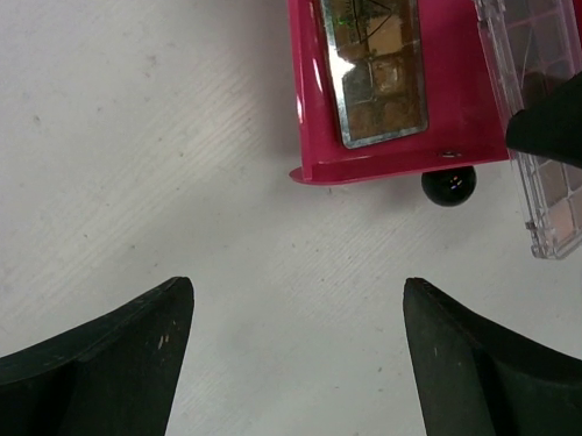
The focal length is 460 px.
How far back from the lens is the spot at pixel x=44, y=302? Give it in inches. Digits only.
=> 11.0
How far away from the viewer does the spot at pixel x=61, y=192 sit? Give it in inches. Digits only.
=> 10.9
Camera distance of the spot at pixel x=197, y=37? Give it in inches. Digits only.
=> 11.1
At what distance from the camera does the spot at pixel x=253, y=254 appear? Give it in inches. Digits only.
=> 11.8
